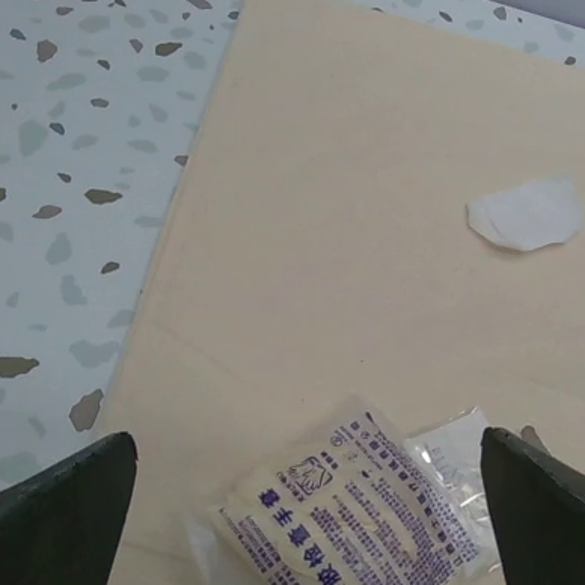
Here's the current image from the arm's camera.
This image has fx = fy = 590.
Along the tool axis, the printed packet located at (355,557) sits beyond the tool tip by 0.7 cm.
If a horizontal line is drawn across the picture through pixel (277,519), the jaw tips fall above it.
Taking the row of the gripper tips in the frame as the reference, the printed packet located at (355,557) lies below it.
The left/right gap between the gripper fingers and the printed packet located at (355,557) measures 1.3 cm right.
